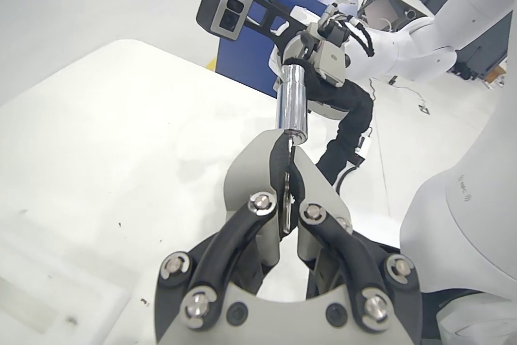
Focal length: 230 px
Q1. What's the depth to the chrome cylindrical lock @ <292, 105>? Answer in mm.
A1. Its depth is about 142 mm.

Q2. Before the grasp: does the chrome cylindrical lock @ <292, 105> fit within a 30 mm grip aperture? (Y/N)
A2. Y

